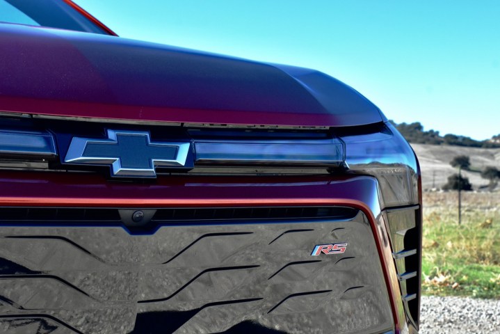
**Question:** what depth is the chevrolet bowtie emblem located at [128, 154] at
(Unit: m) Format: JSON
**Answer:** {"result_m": 1.71}

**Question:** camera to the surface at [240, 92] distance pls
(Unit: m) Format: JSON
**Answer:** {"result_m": 1.92}

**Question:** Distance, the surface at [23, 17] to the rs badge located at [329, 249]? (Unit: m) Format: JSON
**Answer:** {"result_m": 1.36}

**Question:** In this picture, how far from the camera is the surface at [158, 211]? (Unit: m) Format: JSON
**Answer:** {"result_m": 1.74}

